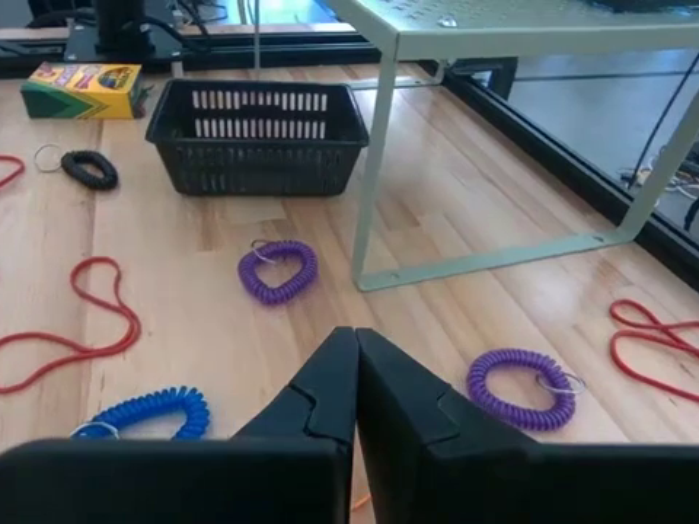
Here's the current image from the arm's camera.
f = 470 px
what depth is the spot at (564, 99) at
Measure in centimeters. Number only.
296.2
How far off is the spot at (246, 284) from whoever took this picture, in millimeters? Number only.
288
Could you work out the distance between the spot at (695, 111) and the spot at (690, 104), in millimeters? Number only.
6
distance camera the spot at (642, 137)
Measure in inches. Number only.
103.4
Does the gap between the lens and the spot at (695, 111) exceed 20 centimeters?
yes
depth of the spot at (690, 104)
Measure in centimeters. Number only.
31.5
